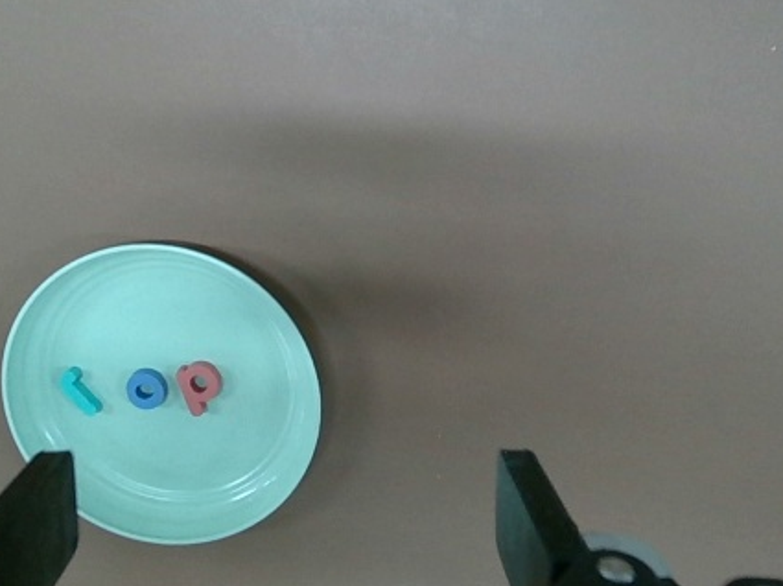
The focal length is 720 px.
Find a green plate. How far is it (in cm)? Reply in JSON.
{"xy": [170, 474], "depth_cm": 46.4}
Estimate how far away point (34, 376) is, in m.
0.45
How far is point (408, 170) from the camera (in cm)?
41.6
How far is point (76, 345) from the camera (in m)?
0.45
